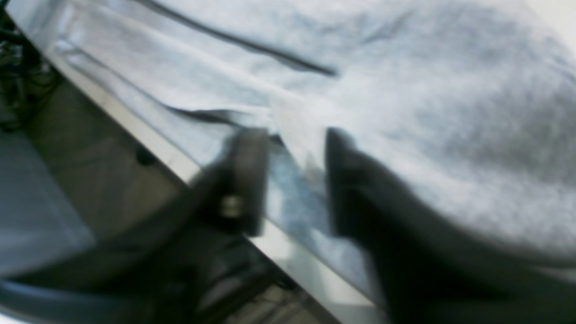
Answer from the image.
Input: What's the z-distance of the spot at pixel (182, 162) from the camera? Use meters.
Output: About 0.242 meters.
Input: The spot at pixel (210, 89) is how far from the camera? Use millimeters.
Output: Approximately 232 millimeters.
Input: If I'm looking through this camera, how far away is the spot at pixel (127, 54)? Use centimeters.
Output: 29.0 centimeters from the camera.
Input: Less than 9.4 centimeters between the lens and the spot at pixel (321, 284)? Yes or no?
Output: No
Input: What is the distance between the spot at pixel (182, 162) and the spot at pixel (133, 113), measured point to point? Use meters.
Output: Estimated: 0.092 meters.
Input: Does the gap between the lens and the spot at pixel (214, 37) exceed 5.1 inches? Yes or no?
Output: Yes
